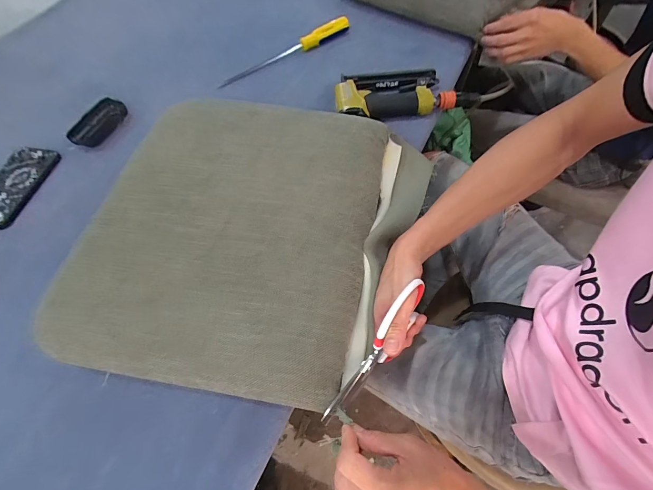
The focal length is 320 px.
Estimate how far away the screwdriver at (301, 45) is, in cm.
66.4
